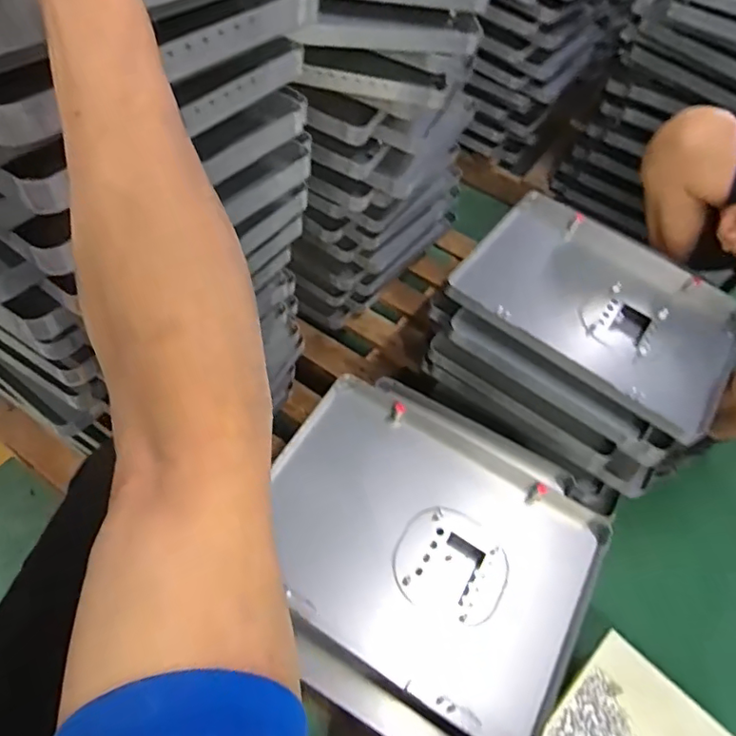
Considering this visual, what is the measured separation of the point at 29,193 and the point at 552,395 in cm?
77.4

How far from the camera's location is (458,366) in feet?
3.23

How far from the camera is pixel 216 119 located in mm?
536

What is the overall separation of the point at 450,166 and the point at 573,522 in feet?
2.69

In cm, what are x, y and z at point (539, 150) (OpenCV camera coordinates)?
(51.7, -65.9, 175.0)

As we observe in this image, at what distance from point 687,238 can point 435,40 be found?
63.3cm

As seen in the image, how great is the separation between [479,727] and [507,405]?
19.18 inches

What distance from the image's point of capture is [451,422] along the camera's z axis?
901 millimetres

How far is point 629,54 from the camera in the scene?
1.42 m

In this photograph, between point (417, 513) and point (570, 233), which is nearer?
point (417, 513)

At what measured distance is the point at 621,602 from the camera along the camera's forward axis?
1343 millimetres

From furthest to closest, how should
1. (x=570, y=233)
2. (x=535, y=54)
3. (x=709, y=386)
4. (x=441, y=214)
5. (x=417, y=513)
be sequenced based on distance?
(x=535, y=54) → (x=441, y=214) → (x=570, y=233) → (x=709, y=386) → (x=417, y=513)

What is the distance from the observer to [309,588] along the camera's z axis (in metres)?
0.74

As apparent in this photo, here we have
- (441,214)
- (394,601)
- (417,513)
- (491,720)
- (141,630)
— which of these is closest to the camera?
(141,630)

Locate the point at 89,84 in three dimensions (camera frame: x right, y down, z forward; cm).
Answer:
(-12.2, -12.4, 23.8)

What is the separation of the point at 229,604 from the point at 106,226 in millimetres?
161

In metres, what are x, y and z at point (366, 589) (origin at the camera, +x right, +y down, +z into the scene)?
(-0.004, 0.300, 0.741)

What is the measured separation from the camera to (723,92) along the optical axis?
1.31 m

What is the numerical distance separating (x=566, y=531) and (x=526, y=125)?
4.030 ft

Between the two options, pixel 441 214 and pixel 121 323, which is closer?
pixel 121 323

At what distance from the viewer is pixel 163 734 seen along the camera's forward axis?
150 millimetres

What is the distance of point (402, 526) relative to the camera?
79.5 cm

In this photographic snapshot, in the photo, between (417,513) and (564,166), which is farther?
(564,166)
